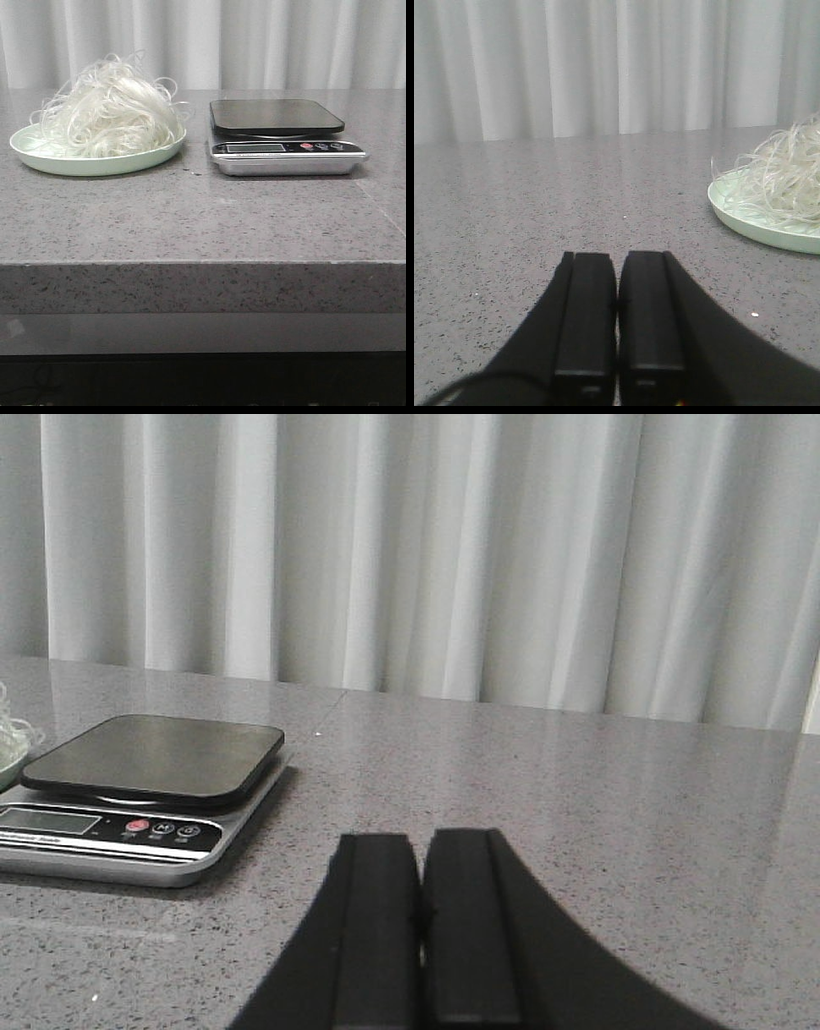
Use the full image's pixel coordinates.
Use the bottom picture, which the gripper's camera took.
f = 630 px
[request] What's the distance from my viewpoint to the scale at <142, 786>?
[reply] The camera is 38cm from the scale at <142, 786>.
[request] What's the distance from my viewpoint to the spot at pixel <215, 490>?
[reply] The camera is 80cm from the spot at pixel <215, 490>.
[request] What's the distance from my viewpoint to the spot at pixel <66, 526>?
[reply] The camera is 79cm from the spot at pixel <66, 526>.
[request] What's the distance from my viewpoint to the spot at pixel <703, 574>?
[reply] The camera is 75cm from the spot at pixel <703, 574>.
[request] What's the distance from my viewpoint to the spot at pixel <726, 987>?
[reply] The camera is 30cm from the spot at pixel <726, 987>.
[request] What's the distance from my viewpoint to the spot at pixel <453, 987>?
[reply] The camera is 7cm from the spot at pixel <453, 987>.
